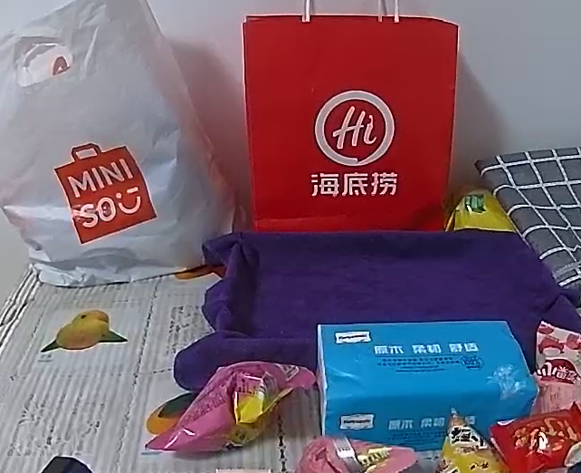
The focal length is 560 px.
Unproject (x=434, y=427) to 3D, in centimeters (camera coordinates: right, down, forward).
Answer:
(10.2, 13.4, 36.8)

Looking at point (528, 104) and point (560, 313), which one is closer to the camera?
point (560, 313)

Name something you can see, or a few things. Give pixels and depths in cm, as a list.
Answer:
- blue tissue pack (423, 377): 36.8 cm
- red paper bag (351, 123): 58.4 cm
- pink bag (224, 406): 35.7 cm
- white MINISO bag (87, 146): 53.3 cm
- purple cloth tray (381, 286): 58.0 cm

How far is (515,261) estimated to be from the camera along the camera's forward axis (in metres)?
0.58

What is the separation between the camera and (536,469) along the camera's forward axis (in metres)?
0.32

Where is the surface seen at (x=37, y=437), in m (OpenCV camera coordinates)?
(-0.207, 0.155, 0.396)

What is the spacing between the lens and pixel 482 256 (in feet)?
1.99

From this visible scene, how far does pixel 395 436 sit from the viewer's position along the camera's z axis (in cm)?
37.1

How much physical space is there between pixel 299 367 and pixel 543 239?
1.116 feet

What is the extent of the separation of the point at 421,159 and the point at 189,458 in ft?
1.32

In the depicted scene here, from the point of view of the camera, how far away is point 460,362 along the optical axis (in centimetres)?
37.9

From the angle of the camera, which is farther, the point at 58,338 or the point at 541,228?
the point at 541,228

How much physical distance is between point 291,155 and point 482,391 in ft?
1.10

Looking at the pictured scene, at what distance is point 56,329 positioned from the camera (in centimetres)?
52.9

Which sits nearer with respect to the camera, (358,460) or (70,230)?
(358,460)

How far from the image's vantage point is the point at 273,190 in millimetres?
619

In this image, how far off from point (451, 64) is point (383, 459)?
16.89 inches

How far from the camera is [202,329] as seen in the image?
20.62 inches
